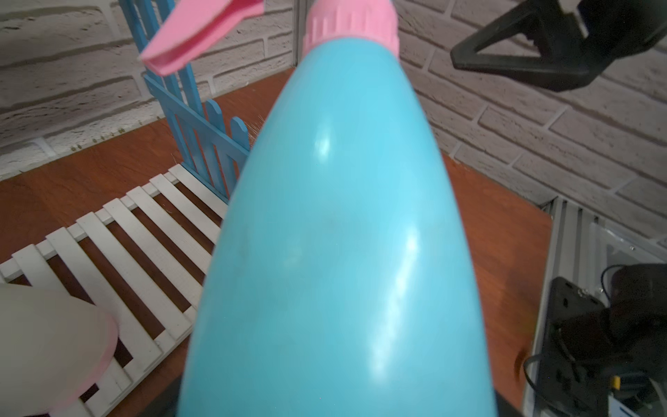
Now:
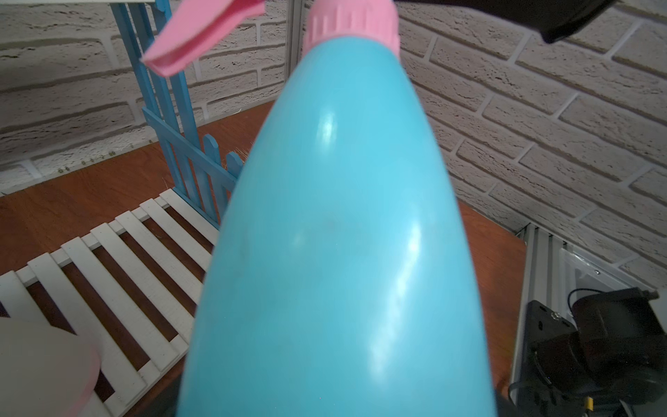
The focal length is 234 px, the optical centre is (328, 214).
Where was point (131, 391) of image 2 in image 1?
[148, 358]
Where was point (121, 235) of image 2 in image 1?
[133, 210]
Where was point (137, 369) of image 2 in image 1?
[153, 338]
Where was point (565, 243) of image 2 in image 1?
[596, 217]
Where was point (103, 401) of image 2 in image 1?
[123, 367]
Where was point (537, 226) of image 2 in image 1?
[565, 200]
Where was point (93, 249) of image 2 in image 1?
[106, 224]
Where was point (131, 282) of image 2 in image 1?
[144, 255]
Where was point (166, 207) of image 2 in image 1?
[175, 183]
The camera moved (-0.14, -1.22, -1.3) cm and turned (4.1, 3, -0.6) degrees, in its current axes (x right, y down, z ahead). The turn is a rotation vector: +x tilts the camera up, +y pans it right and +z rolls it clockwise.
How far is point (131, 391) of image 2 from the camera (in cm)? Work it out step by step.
Match in image 1: (148, 358)
Lens distortion: small, but non-square pixels can throw off triangulation
Depth by eye ≈ 22.8 cm
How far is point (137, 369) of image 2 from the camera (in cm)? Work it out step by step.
Match in image 1: (153, 338)
Lens distortion: small, but non-square pixels can throw off triangulation
Depth by eye ≈ 24.2 cm
